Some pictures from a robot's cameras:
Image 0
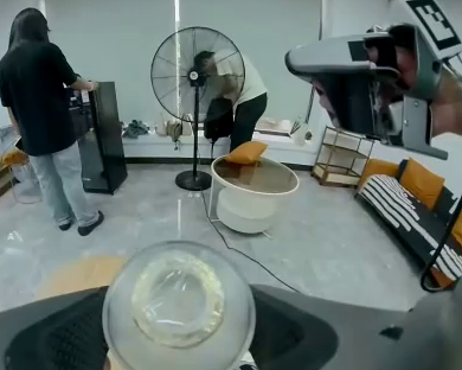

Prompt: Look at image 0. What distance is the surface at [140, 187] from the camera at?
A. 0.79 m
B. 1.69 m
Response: B

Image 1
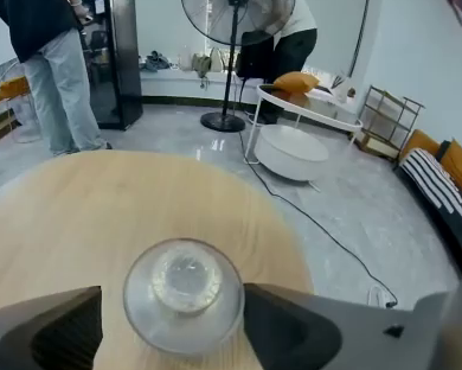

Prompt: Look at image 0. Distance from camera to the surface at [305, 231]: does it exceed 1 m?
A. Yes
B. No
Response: A

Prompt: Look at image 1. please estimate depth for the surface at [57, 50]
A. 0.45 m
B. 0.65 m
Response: A

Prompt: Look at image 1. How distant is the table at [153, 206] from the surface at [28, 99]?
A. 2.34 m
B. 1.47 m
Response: A

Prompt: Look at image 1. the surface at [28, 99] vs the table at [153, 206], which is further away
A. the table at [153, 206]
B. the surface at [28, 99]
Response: B

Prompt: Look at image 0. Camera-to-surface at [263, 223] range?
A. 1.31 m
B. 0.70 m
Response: A

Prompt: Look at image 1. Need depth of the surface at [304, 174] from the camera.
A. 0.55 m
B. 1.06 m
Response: B

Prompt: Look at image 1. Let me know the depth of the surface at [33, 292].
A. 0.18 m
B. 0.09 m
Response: B

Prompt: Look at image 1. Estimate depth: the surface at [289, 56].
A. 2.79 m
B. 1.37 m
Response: B

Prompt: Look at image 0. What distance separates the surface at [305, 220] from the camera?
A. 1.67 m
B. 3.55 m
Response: A

